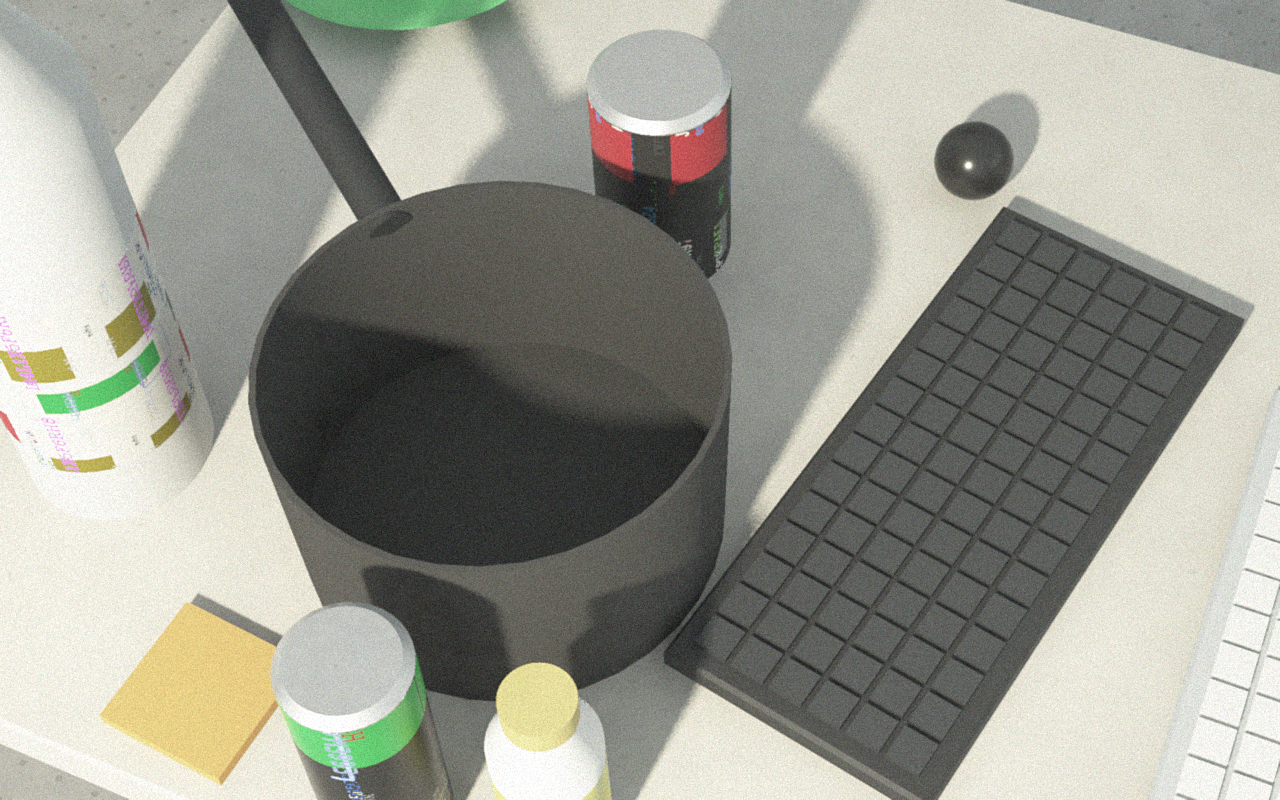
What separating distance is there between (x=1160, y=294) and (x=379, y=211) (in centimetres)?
37.4

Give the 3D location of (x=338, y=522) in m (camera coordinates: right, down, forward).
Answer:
(-0.138, 0.056, 0.912)

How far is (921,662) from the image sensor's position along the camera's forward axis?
2.775 ft

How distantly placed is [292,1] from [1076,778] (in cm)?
58.5

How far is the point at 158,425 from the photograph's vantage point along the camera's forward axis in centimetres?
88.7

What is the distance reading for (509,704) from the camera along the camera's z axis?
0.729m

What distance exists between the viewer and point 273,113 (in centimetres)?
106.7

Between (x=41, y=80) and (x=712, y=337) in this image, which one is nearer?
(x=41, y=80)

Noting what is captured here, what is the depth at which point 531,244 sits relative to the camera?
909 millimetres

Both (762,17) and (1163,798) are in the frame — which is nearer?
(1163,798)

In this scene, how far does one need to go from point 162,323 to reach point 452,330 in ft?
0.484

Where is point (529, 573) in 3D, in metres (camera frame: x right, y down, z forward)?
(-0.043, 0.067, 0.769)

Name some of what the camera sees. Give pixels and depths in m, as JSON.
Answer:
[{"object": "ball", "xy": [974, 160], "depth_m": 0.984}, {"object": "can", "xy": [666, 137], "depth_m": 0.891}]

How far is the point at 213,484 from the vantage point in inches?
36.66

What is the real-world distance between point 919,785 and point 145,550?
14.35 inches

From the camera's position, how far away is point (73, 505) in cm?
91.5

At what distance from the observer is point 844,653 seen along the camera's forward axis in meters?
0.853

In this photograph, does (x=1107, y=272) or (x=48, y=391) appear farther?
(x=1107, y=272)
